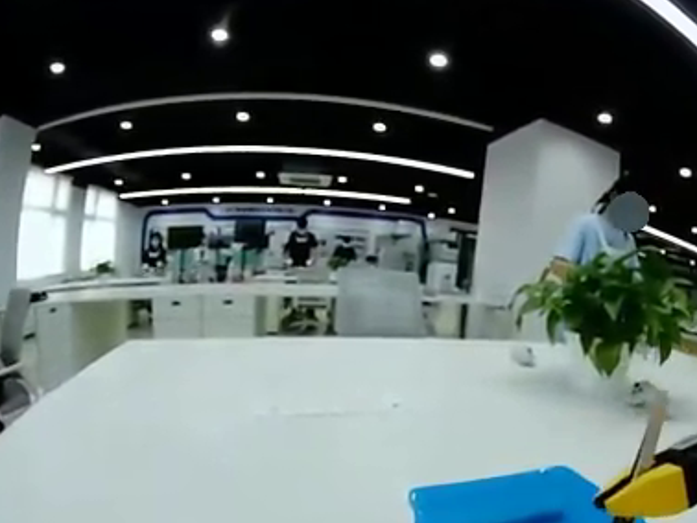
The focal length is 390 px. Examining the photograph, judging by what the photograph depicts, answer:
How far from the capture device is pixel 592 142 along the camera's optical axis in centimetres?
305.9

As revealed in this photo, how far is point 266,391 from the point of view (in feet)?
2.161

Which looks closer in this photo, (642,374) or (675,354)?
(642,374)

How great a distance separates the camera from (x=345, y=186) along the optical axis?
5448 mm

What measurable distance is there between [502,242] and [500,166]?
0.848 meters

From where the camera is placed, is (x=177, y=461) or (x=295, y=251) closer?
(x=177, y=461)

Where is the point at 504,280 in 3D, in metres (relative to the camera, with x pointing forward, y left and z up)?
(3.269, -1.370, -0.143)

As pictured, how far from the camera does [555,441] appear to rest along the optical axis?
1.477ft

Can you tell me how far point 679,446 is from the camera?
0.160 metres

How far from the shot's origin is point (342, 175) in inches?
213.51

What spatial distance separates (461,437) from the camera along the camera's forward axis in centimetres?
47.8

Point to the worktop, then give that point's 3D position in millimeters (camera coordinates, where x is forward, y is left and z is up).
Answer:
[299, 479], at (368, 63, -225)

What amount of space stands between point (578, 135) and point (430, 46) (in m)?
1.576

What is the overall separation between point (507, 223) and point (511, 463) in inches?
129.29

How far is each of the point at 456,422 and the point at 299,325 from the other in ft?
14.060

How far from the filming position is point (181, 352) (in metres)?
0.919

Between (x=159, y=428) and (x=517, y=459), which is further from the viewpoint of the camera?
(x=159, y=428)

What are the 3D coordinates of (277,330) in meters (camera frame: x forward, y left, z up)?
(4.722, 0.886, -0.806)
